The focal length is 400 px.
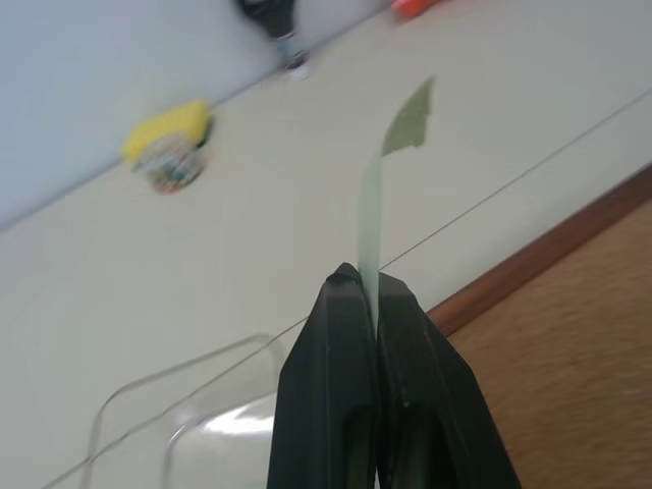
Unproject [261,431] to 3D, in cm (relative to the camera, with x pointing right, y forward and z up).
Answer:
(-3.7, 22.5, -10.6)

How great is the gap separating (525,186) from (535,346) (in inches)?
5.24

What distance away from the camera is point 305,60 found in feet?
1.678

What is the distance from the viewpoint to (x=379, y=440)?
6.3cm

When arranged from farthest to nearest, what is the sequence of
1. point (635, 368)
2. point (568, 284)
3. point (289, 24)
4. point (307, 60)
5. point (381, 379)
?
point (307, 60) > point (289, 24) > point (568, 284) > point (635, 368) > point (381, 379)

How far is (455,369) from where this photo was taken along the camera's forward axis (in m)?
0.066

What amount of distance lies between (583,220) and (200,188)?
0.349 metres

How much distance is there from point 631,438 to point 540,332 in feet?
0.182

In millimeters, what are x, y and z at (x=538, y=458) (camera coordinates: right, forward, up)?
(90, 167, -91)

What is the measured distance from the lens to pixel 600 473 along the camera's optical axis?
158 mm

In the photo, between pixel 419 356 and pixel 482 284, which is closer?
pixel 419 356

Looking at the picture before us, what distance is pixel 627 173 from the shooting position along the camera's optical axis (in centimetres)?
26.2

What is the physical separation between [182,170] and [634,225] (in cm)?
39.5

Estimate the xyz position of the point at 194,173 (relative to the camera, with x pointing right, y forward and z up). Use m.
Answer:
(-0.146, 0.440, 0.079)

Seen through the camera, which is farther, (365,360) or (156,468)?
(156,468)

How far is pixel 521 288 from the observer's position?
0.723 feet

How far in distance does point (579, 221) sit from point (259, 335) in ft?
0.698

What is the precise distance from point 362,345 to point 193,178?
41.4 centimetres

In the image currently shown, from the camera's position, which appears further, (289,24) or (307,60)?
(307,60)

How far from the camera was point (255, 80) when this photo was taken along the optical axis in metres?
0.563

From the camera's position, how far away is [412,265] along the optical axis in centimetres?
27.1

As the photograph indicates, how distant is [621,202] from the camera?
0.235 m

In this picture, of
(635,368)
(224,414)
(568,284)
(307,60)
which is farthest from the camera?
(307,60)
